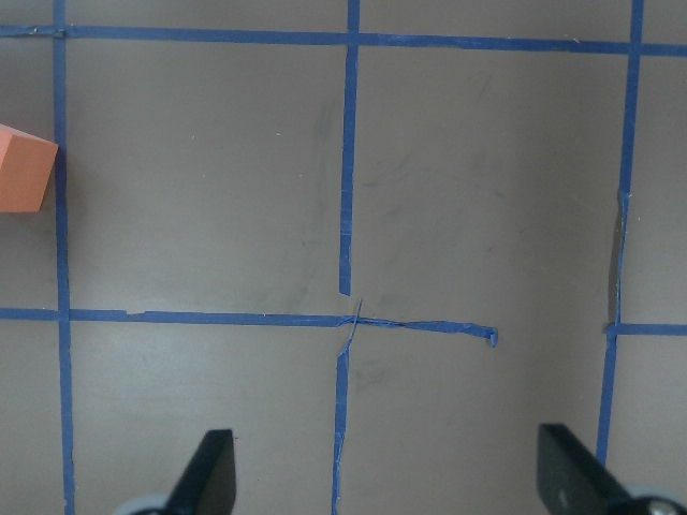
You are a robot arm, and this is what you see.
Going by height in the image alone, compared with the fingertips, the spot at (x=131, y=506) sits lower.
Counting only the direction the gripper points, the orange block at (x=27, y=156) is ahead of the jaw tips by 232 millimeters.
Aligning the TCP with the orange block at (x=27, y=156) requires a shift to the left.
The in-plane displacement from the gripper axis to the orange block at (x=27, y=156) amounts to 259 millimeters left and 113 millimeters up.
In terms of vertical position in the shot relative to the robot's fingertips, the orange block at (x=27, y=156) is further up.
